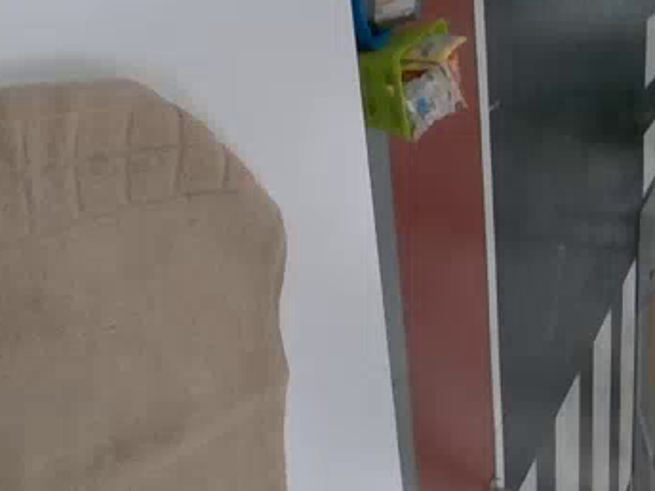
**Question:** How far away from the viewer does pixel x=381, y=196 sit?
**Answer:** 243.2 centimeters

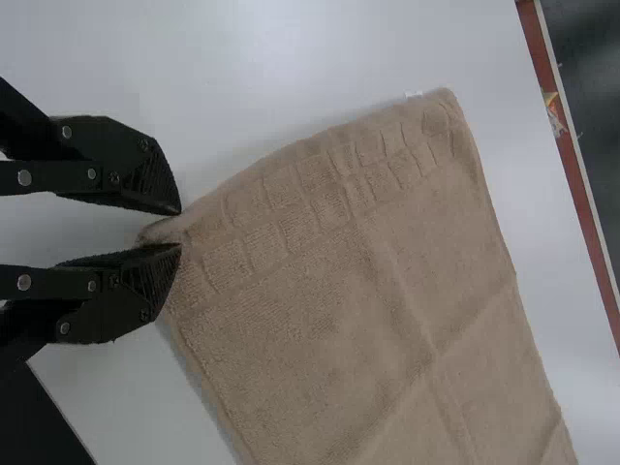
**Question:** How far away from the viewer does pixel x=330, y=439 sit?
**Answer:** 26.3 centimeters

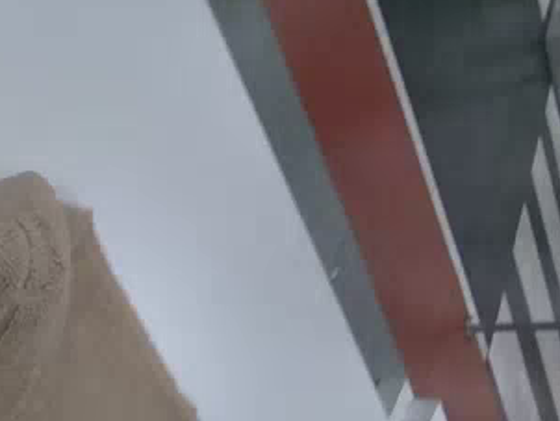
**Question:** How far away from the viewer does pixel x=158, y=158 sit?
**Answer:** 42.3 centimeters

